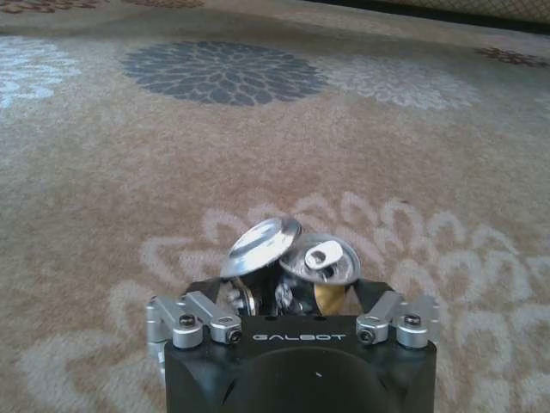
Check which of point column 416, row 54 and point column 183, row 277 is farther from the camera.
Point column 416, row 54
Between point column 28, row 77 and point column 315, row 181, which is further from where the shot was taken?
Point column 28, row 77
How far apart are point column 183, row 277 and point column 463, row 197 in real space, point to point, in mm?
302 mm
Report the depth value at point column 446, row 330. Answer in mm.
226 mm
